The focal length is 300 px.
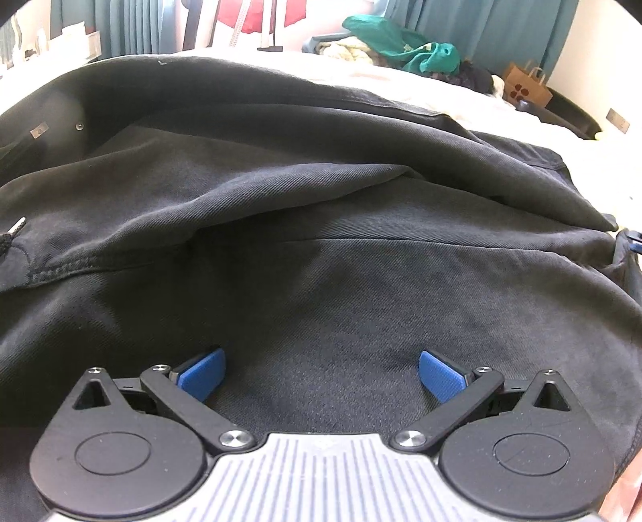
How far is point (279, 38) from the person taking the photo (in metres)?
0.847

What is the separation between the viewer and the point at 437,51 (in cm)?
100.6

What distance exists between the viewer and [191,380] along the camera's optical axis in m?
0.098

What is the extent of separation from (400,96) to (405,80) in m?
0.091

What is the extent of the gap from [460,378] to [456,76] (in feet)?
4.963

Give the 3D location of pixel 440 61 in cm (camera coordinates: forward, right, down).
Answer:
(102.0, 54.2, -99.6)

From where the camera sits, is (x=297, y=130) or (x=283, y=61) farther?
(x=283, y=61)

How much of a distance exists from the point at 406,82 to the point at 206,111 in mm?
422

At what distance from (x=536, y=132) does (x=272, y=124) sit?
24.80 inches

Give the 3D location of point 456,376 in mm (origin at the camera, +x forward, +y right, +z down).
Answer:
(100, 50, 36)

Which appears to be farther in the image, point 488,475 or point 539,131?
point 539,131

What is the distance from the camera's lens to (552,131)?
53.1cm

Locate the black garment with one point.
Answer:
(321, 249)

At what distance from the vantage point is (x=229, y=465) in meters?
0.051

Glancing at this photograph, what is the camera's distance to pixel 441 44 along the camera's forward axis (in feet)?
3.347

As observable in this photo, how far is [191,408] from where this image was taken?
0.236 ft

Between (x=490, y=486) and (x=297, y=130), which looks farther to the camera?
(x=297, y=130)

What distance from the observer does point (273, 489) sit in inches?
1.80
